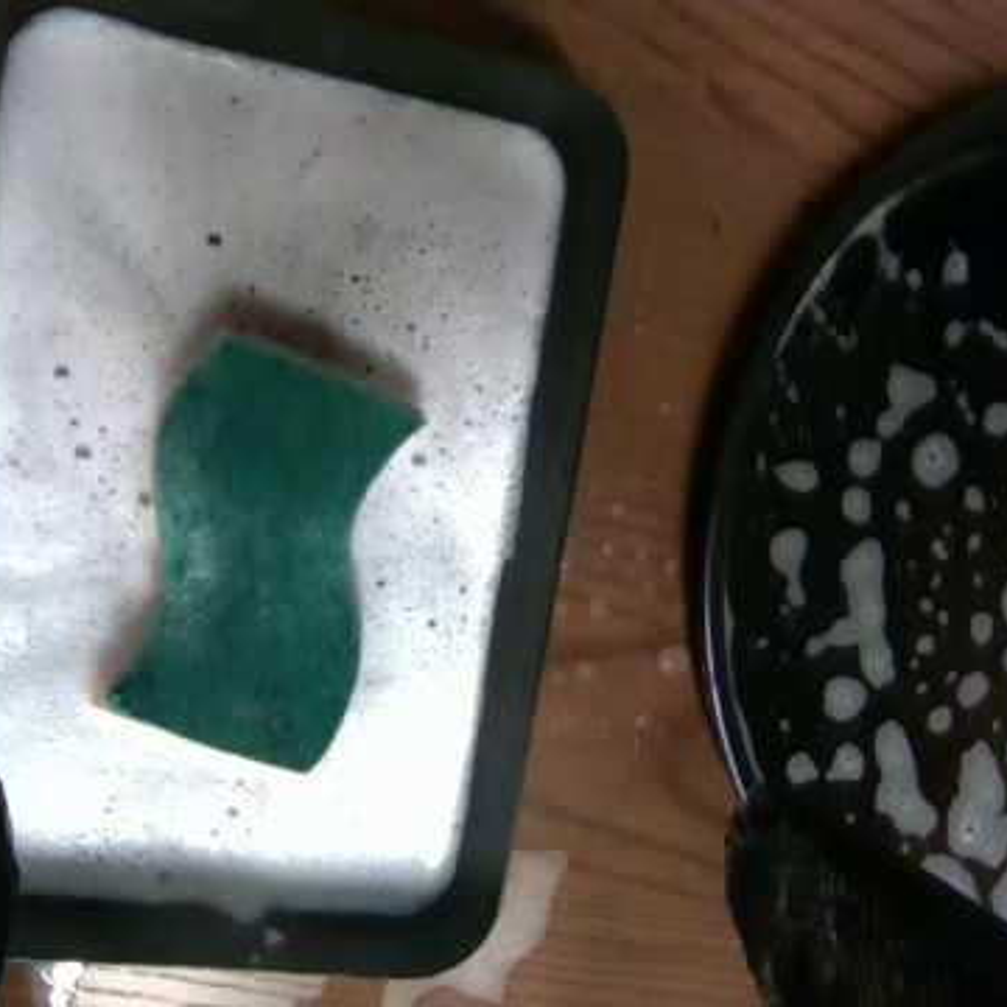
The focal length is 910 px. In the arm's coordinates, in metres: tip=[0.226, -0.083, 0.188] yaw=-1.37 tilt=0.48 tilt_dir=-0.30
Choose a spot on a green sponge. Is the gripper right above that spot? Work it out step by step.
Green sponge: pixel (264, 549)
Where the gripper would land: (226, 597)
Gap right in the picture ≈ 0.011 m
Gap up in the picture ≈ 0.014 m
Picture right, in the arm's axes = (cos(yaw), sin(yaw)) = (cos(-1.37), sin(-1.37)) = (0.199, -0.980)
Picture up, in the arm's axes = (-sin(yaw), cos(yaw)) = (0.980, 0.199)
Move = gap right × picture right + gap up × picture up = 0.011 × (0.199, -0.980) + 0.014 × (0.980, 0.199) = (0.016, -0.008) m
Goal = tip + move = (0.226, -0.083) + (0.016, -0.008) = (0.242, -0.091) m
Length of the move = √(0.016² + (-0.008)²) = 0.018 m
Lined up (within 0.02 m)? 0.018 < 0.02, so yes
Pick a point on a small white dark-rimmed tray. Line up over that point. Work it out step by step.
Small white dark-rimmed tray: pixel (569, 420)
Where the gripper would land: (226, 597)
Gap right in the picture ≈ 0.111 m
Gap up in the picture ≈ 0.054 m
Picture right, in the arm's axes = (cos(yaw), sin(yaw)) = (cos(-1.37), sin(-1.37)) = (0.199, -0.980)
Picture up, in the arm's axes = (-sin(yaw), cos(yaw)) = (0.980, 0.199)
Move = gap right × picture right + gap up × picture up = 0.111 × (0.199, -0.980) + 0.054 × (0.980, 0.199) = (0.075, -0.098) m
Goal = tip + move = (0.226, -0.083) + (0.075, -0.098) = (0.301, -0.181) m
Length of the move = √(0.075² + (-0.098)²) = 0.123 m
Lined up before moving (within 0.02 m)? 0.123 ≥ 0.02, so no
